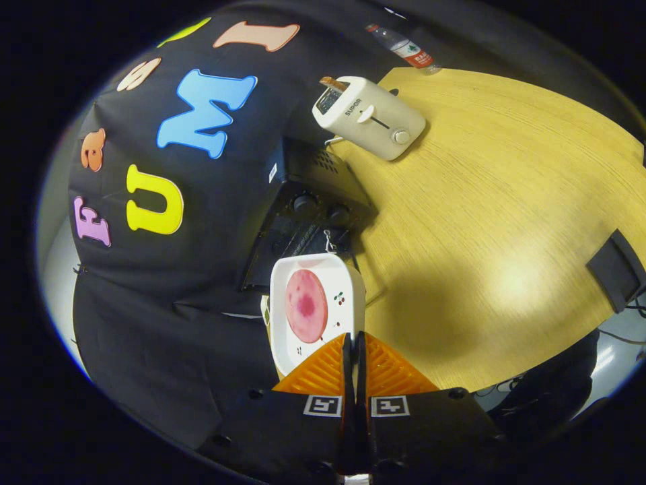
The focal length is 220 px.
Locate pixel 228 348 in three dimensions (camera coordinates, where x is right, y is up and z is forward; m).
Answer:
(-0.430, -0.506, 0.755)

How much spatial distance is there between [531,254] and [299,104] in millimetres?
730

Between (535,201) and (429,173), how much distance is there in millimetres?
189

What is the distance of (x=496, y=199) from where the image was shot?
20.4cm

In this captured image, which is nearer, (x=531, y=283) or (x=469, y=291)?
(x=531, y=283)

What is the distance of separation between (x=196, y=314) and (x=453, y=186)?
1055 millimetres

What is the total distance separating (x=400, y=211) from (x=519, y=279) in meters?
0.236

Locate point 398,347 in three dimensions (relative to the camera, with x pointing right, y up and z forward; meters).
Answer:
(0.103, -0.178, 0.268)

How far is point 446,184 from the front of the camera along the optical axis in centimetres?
27.8

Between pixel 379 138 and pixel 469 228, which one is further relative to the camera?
pixel 379 138

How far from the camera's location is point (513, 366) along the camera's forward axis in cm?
11.4

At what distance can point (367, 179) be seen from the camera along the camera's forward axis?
0.451m

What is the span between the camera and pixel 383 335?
30.2 centimetres

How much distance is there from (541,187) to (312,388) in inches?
12.21

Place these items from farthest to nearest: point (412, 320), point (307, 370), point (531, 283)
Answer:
point (412, 320) → point (531, 283) → point (307, 370)

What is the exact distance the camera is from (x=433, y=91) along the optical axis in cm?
33.5

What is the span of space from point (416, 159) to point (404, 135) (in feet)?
0.205

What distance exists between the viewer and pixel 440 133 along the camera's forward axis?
304 mm

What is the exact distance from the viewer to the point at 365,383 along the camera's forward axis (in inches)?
3.17

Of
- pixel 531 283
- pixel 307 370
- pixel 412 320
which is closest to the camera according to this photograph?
pixel 307 370

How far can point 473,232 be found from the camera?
0.226m

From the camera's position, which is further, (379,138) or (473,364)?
(379,138)

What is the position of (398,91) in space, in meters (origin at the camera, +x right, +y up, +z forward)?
(0.193, 0.523, 0.461)
